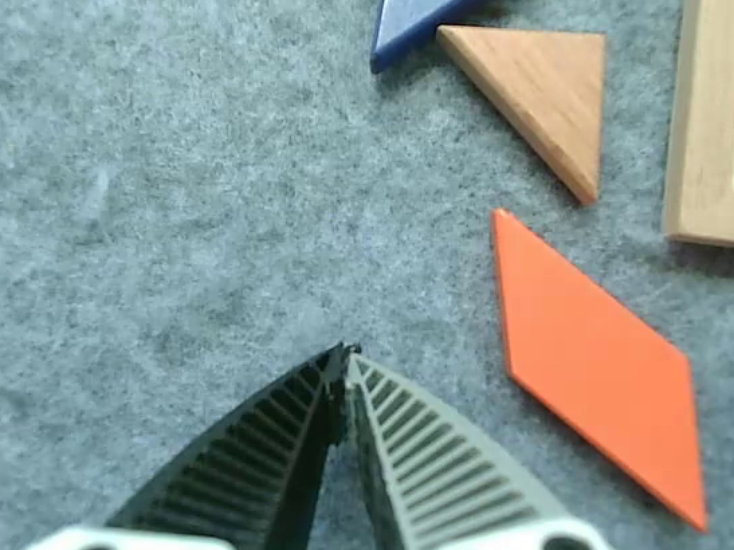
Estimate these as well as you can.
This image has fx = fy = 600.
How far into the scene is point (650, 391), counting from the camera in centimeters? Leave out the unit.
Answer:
11.9
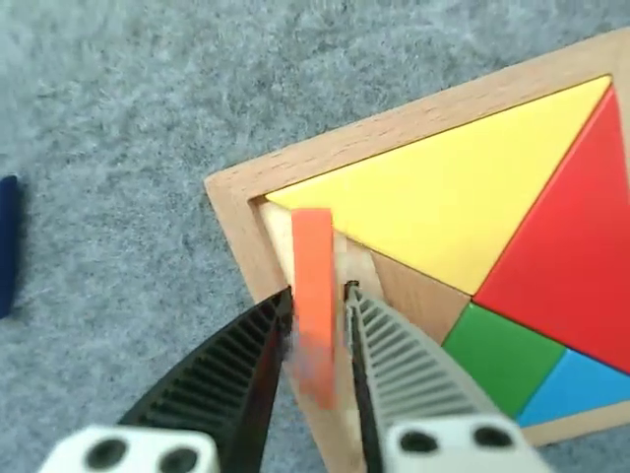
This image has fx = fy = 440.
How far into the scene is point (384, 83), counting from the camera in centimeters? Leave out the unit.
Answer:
12.6
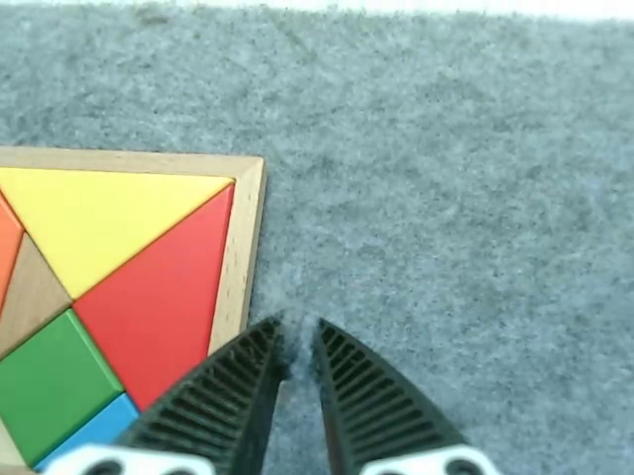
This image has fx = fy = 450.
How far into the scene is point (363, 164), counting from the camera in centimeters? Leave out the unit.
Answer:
17.5
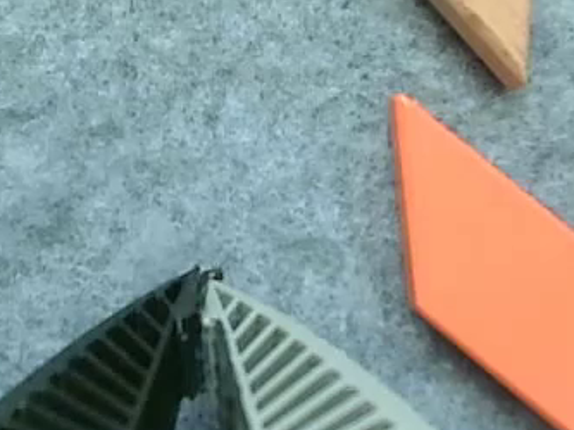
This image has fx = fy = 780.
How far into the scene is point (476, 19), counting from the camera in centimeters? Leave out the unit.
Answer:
12.4
